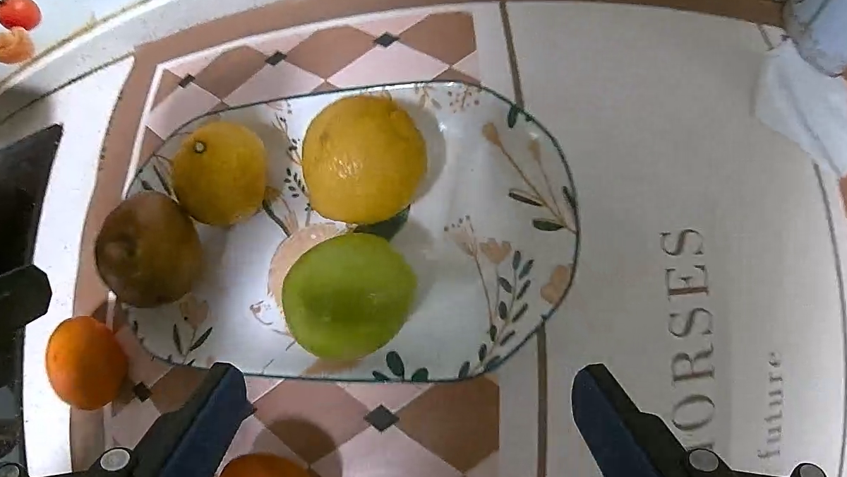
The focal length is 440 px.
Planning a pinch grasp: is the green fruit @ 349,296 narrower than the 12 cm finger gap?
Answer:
yes
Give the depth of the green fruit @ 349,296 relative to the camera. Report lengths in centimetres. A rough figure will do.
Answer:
18 cm
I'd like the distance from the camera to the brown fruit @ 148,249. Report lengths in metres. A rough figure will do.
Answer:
0.20 m
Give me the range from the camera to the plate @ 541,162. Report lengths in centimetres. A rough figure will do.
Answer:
22 cm
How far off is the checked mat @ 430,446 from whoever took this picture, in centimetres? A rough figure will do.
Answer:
21 cm
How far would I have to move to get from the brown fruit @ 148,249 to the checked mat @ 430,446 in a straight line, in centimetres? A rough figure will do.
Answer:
18 cm
